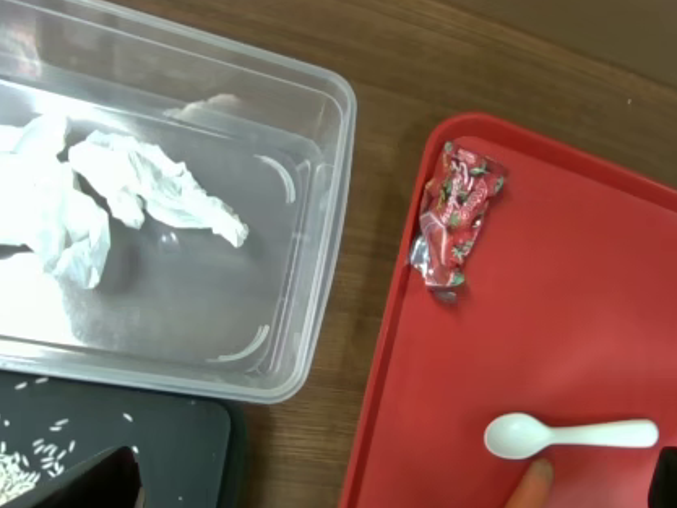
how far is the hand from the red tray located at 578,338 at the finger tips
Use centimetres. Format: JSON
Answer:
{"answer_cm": 36.5}
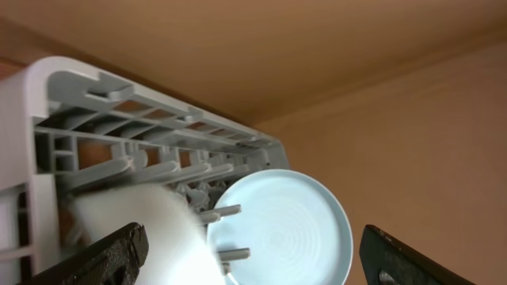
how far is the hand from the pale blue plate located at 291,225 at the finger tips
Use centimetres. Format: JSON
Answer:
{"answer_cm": 26.8}
